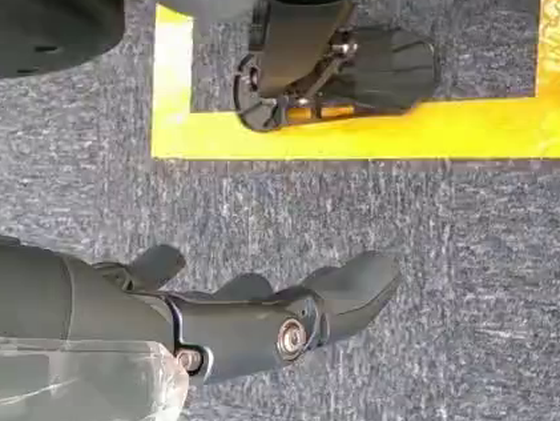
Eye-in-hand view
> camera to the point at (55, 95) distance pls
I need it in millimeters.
It's 830 mm away.
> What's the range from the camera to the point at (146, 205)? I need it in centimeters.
Roughly 76.3 cm from the viewpoint.
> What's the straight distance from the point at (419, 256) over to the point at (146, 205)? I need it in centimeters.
Estimated: 35.9 cm.
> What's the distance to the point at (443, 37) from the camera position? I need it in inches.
I'd estimate 23.6 in.
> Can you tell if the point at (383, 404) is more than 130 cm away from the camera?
No
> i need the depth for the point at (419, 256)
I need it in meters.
The camera is 0.616 m from the point at (419, 256).
